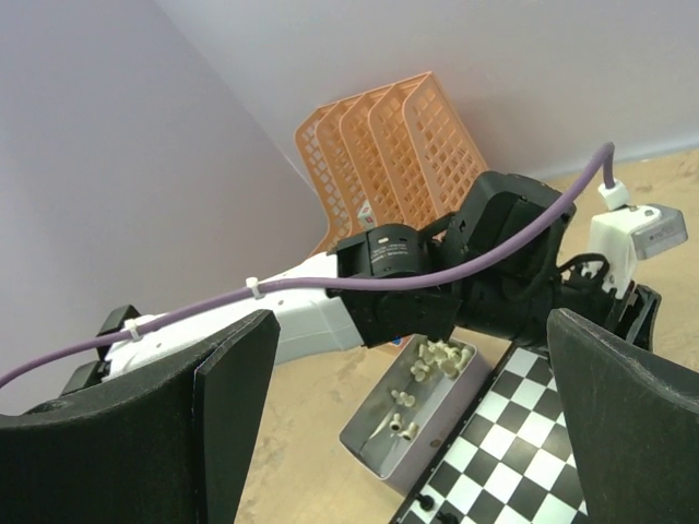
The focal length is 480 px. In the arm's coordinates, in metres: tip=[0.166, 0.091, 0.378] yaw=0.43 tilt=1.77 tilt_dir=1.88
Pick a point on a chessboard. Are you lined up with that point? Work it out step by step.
Chessboard: at (501, 477)
Where the gripper would land if lowered vertically: below the picture
Gap right in the picture ≈ -0.119 m
Gap up in the picture ≈ 0.141 m
Picture right, in the arm's axes = (cos(yaw), sin(yaw)) = (cos(0.43), sin(0.43)) = (0.909, 0.417)
Picture up, in the arm's axes = (-sin(yaw), cos(yaw)) = (-0.417, 0.909)
Move = gap right × picture right + gap up × picture up = -0.119 × (0.909, 0.417) + 0.141 × (-0.417, 0.909) = (-0.167, 0.079) m
Target = tip + move = (0.166, 0.091) + (-0.167, 0.079) = (-0.001, 0.170) m
Length of the move = √((-0.167)² + 0.079²) = 0.185 m
Lined up (within 0.02 m)? 0.185 ≥ 0.02, so no
